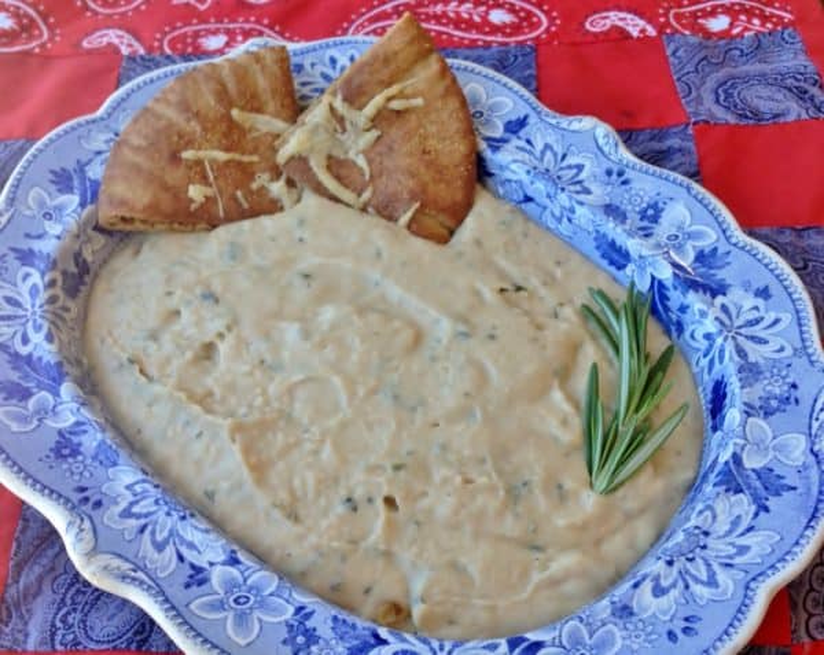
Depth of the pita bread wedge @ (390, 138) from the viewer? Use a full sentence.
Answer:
From the viewpoint of this photo, the pita bread wedge @ (390, 138) is 0.594 meters away.
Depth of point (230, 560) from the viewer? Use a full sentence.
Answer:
From the viewpoint of this photo, point (230, 560) is 0.494 meters away.
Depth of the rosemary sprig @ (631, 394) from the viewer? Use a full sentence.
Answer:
From the viewpoint of this photo, the rosemary sprig @ (631, 394) is 0.529 meters away.
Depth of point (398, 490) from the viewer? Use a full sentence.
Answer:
From the viewpoint of this photo, point (398, 490) is 0.514 meters away.
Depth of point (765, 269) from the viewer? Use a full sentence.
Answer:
From the viewpoint of this photo, point (765, 269) is 0.557 meters away.
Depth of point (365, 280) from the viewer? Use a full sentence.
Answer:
From the viewpoint of this photo, point (365, 280) is 0.568 meters away.
